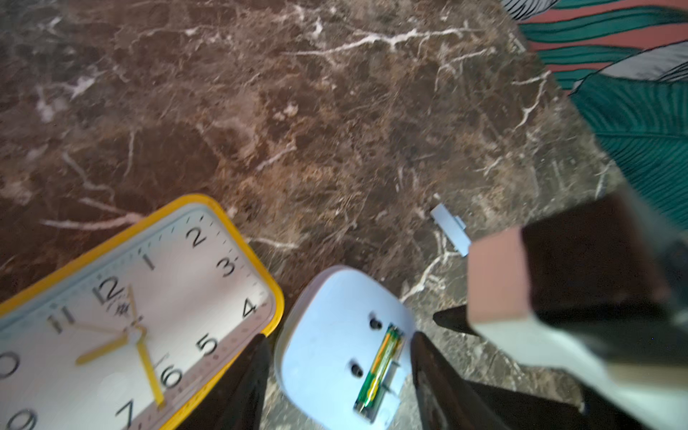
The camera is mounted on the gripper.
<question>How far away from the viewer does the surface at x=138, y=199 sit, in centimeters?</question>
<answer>roughly 17.8 centimeters</answer>
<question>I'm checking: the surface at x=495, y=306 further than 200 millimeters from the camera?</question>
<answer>nope</answer>
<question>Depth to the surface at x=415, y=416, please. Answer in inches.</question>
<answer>roughly 8.0 inches</answer>
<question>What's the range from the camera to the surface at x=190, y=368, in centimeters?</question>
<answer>roughly 14.1 centimeters</answer>
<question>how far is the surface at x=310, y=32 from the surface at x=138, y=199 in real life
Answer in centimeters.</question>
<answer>roughly 23.2 centimeters</answer>
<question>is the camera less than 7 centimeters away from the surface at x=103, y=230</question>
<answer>nope</answer>
